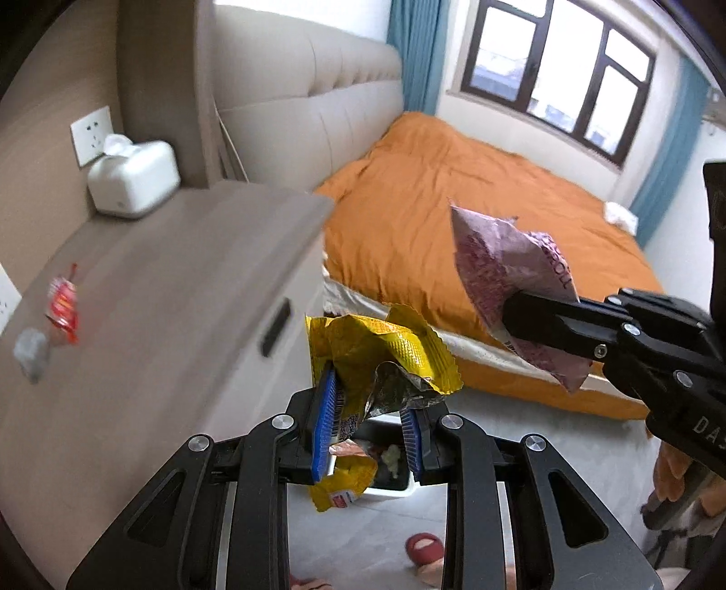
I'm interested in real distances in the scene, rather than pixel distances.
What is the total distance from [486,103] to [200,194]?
214.3 centimetres

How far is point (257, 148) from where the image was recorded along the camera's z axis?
1.692 feet

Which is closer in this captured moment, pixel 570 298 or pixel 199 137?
pixel 570 298

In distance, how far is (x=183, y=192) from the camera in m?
0.35

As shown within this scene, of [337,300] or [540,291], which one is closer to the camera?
[540,291]

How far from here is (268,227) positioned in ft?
1.00

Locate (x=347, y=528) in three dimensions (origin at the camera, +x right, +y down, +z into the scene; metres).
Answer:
(-0.043, 0.709, 0.669)

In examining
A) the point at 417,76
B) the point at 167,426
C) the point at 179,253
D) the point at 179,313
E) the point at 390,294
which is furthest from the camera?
the point at 417,76

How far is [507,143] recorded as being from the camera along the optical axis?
1.67m

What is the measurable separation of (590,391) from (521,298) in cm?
104.7

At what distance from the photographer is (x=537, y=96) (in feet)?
4.51

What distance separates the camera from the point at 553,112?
4.562 ft

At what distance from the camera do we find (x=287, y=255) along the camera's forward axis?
277 mm

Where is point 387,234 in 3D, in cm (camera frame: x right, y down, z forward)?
(7.1, -18.8, 74.4)

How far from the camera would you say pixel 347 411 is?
0.336 feet

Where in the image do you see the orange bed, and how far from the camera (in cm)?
(424,204), 87.1 cm

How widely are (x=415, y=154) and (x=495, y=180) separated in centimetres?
41.4

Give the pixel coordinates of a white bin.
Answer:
[386, 488]

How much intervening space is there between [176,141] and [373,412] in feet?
1.47

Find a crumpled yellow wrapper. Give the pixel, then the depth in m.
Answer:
(377,359), 0.095 m
